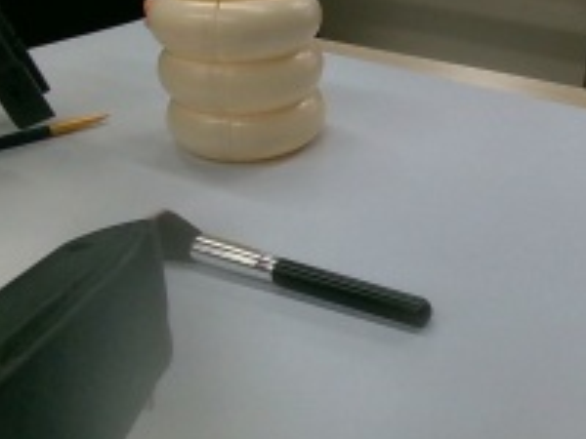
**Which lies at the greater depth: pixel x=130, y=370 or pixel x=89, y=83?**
Pixel x=89, y=83

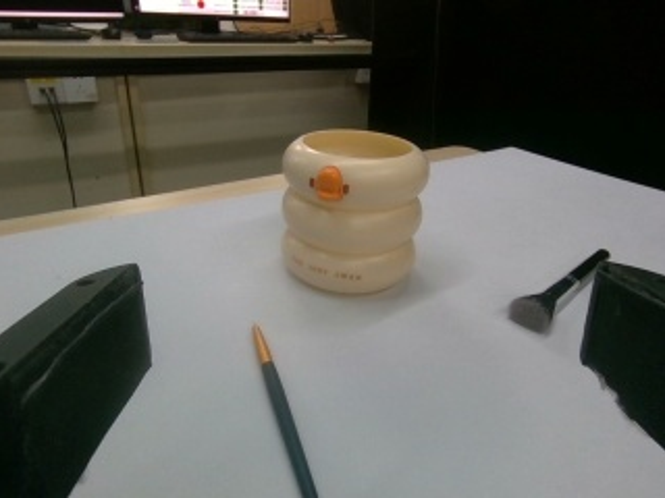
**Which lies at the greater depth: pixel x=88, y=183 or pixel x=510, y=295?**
Pixel x=88, y=183

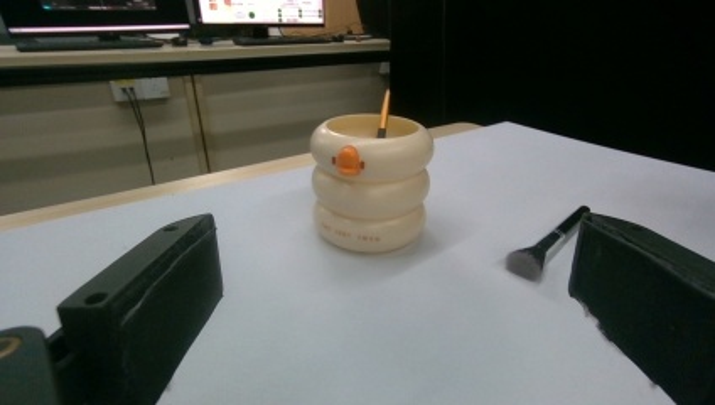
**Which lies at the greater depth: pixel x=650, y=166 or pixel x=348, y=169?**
Pixel x=650, y=166

